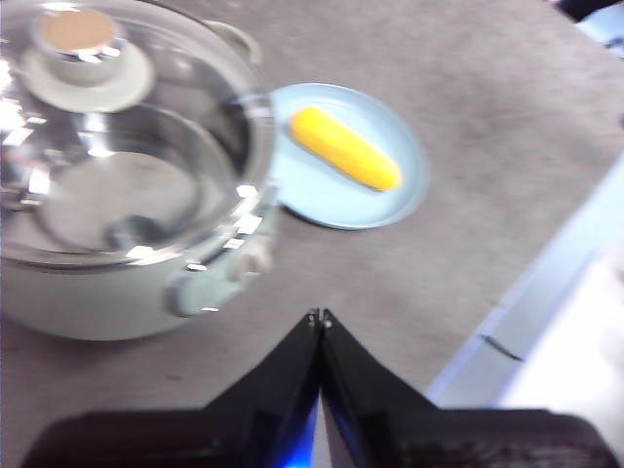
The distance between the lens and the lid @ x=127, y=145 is 38.5 cm.
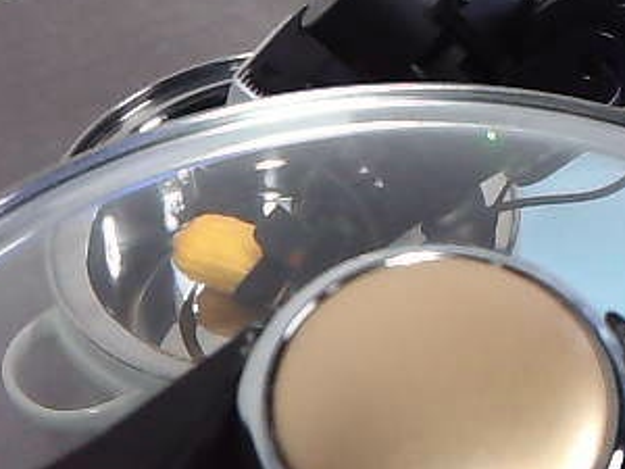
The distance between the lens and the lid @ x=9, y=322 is 18.1 cm.
